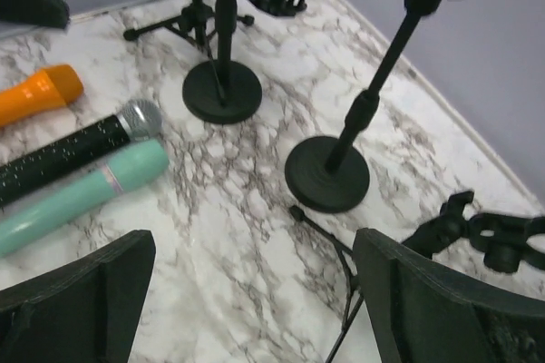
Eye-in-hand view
Were the photo reflected across its vertical midline, where would the microphone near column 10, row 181 end up, right or left?
right
If this image were projected onto a see-through screen, is the microphone on the left or right for viewers on the projector's side?
left
